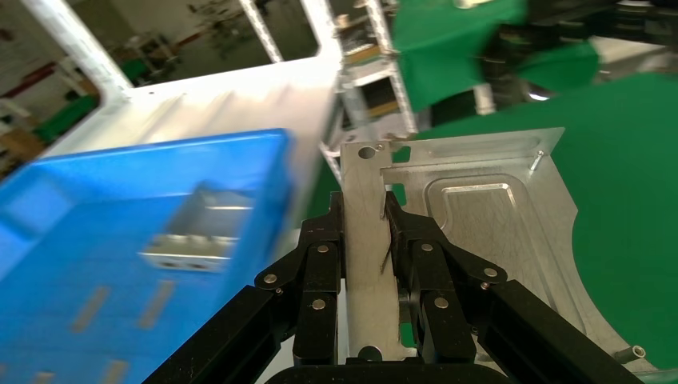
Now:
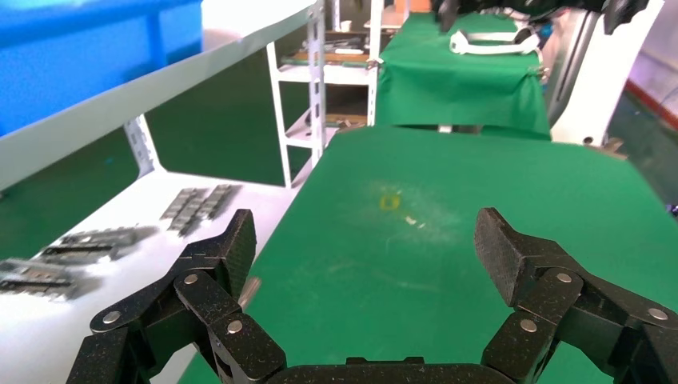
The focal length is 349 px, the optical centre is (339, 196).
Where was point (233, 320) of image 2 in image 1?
on the gripper
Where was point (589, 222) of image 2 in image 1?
out of view
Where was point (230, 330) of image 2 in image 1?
on the gripper
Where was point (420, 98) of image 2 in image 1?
[446, 69]
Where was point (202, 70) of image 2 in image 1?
[301, 190]
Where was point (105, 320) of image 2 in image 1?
on the gripper
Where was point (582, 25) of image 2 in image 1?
out of view
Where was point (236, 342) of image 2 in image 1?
on the gripper
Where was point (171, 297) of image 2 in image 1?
on the gripper
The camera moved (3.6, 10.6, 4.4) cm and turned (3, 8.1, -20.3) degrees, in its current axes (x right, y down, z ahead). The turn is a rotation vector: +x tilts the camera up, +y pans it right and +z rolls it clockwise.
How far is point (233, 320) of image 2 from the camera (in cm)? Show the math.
Match in image 1: it moves with the camera, so can't triangulate
Depth by eye ≈ 9.1 cm
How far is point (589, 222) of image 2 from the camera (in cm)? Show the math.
Match in image 1: out of view, so can't triangulate
Depth by eye ≈ 53.6 cm
